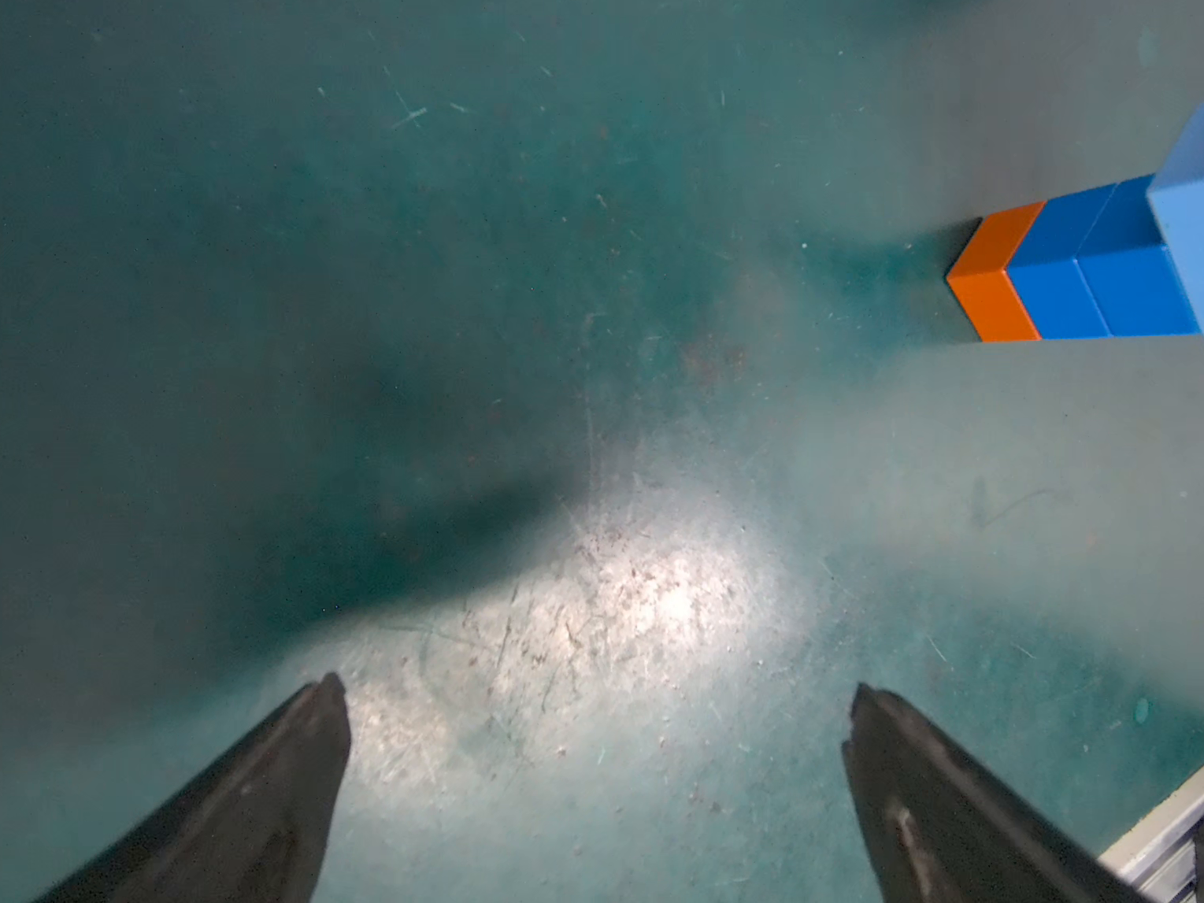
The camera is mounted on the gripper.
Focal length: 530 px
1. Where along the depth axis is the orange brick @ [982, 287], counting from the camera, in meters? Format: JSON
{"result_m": 0.175}
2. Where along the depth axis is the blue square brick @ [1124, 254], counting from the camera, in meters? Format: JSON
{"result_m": 0.136}
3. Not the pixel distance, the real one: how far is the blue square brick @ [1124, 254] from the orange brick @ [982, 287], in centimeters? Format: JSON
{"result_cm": 4.0}
